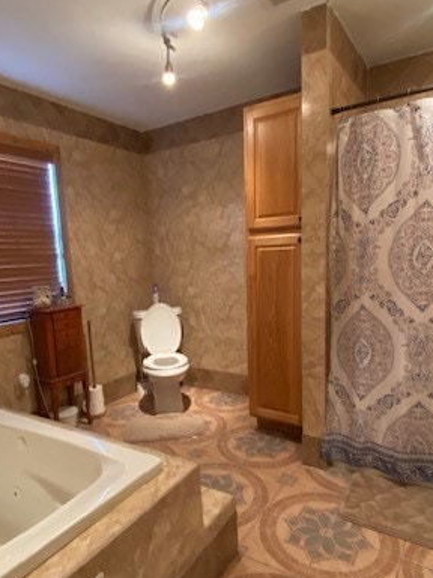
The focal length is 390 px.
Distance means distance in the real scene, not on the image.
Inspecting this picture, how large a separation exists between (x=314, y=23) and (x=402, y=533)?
2351 mm

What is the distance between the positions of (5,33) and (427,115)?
205cm

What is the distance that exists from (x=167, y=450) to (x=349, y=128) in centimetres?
210

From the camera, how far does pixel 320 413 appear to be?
7.02ft

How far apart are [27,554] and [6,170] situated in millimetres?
2372

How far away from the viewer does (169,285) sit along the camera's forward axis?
140 inches

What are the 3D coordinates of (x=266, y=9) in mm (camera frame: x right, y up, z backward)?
(230, 1276, -1930)

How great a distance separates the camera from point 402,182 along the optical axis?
1.92m

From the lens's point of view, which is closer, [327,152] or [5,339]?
[327,152]

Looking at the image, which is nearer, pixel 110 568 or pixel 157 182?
pixel 110 568

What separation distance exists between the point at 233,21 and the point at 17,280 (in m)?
1.98

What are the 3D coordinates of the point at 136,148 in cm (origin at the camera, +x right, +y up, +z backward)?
(-71, 120, -348)

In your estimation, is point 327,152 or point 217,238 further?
point 217,238

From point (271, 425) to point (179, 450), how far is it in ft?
2.15

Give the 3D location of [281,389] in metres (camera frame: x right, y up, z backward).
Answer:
(0.40, -0.63, -2.36)

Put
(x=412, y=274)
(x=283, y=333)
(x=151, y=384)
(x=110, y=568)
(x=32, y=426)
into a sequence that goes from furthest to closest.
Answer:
(x=151, y=384) > (x=283, y=333) > (x=412, y=274) > (x=32, y=426) > (x=110, y=568)

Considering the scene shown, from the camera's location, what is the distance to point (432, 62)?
2.36m

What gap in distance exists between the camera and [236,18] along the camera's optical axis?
6.50 ft

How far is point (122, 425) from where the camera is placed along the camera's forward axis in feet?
9.11

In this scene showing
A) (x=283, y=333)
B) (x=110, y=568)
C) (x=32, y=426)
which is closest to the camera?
(x=110, y=568)

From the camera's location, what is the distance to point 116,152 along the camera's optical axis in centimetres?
330

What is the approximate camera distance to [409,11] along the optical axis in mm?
1995

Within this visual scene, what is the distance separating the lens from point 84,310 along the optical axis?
3028 millimetres
